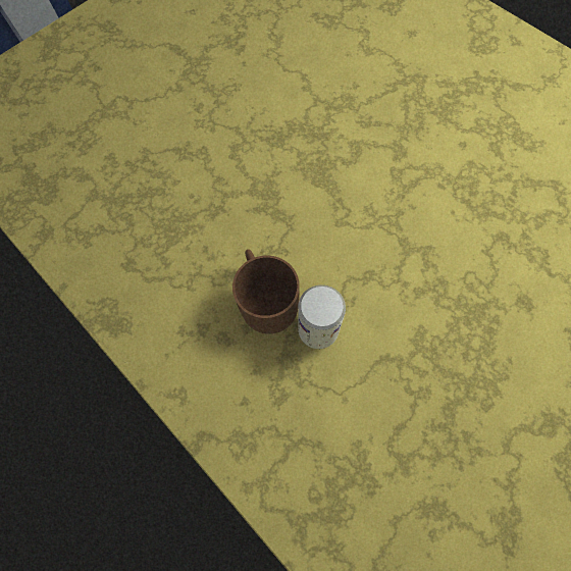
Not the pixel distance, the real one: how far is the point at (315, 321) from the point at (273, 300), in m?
0.154
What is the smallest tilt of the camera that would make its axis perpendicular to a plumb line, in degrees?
69
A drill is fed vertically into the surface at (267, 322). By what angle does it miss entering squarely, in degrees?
90
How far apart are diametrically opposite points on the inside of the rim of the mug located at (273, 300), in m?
0.092
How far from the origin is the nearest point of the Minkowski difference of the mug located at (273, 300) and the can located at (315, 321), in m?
0.007
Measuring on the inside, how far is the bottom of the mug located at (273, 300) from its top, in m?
0.093
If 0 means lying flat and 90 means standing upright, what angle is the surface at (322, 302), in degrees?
0
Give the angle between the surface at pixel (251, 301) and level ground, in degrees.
1
